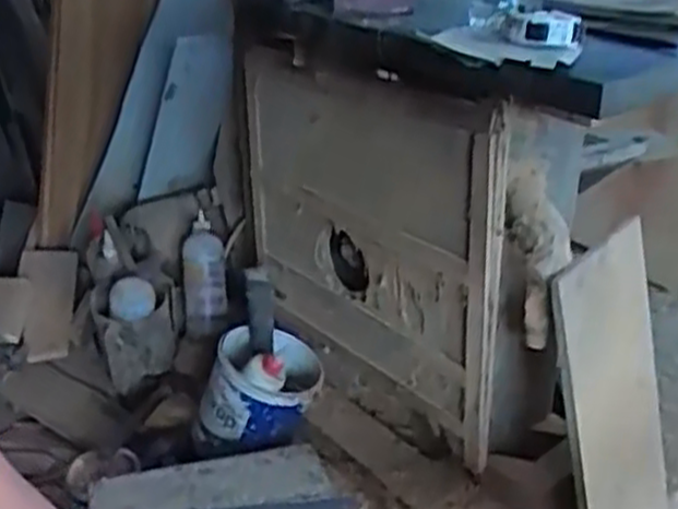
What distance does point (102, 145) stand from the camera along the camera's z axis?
7.615 ft

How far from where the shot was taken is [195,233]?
1.98 metres

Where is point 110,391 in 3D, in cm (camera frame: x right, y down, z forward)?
(-49.4, 29.7, 184.5)

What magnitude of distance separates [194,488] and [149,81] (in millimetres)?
1190

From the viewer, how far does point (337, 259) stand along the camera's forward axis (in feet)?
5.43

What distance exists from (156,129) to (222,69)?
0.33 metres

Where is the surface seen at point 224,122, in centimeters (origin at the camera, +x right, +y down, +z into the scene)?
(-26.9, -30.9, 200.0)

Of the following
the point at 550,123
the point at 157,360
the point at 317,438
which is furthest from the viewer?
the point at 157,360

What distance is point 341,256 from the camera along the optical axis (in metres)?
1.62

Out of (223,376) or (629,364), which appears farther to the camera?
(223,376)

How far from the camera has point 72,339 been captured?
6.585ft

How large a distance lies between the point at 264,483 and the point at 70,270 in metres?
1.14

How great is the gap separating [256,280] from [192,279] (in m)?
0.30

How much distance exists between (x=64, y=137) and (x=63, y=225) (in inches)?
9.73

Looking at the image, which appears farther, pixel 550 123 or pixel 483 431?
pixel 483 431

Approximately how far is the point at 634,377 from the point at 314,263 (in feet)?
2.18

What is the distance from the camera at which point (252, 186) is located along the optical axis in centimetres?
189.8

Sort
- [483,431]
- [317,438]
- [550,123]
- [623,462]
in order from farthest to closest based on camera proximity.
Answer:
[317,438], [623,462], [483,431], [550,123]

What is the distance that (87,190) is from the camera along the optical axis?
7.642 feet

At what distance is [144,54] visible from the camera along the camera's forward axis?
2159 mm

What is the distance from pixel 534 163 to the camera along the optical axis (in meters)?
1.28

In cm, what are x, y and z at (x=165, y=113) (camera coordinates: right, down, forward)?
(-43.8, -35.7, 215.3)

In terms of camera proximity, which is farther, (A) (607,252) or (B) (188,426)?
(B) (188,426)
